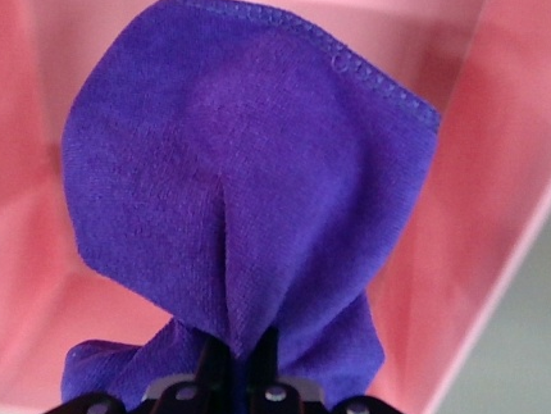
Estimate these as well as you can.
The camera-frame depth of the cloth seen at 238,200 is 5.6 inches.
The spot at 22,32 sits 9.6 inches from the camera.
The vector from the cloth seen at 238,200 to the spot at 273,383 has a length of 1.9 inches.
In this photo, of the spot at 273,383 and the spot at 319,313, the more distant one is the spot at 319,313.
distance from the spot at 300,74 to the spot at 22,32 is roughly 6.8 inches
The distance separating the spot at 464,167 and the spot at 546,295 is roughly 6.6 inches.
